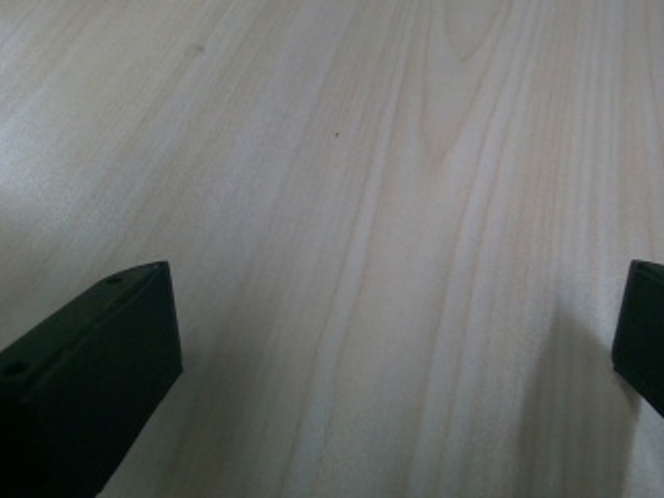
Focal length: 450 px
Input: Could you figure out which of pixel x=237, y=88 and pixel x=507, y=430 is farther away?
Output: Given pixel x=237, y=88 and pixel x=507, y=430, the farther one from the lens is pixel x=237, y=88.
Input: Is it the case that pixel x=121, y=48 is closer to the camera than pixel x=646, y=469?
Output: Nope.
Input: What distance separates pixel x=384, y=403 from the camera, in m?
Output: In this image, the depth of pixel x=384, y=403 is roughly 0.093 meters.
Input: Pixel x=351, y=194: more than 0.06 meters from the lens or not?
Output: Yep.
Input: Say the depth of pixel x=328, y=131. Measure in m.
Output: From where the picture was taken, pixel x=328, y=131 is about 0.126 meters away.
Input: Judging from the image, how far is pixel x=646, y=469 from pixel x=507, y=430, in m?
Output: A straight line from pixel x=646, y=469 to pixel x=507, y=430 would be 0.028 meters long.
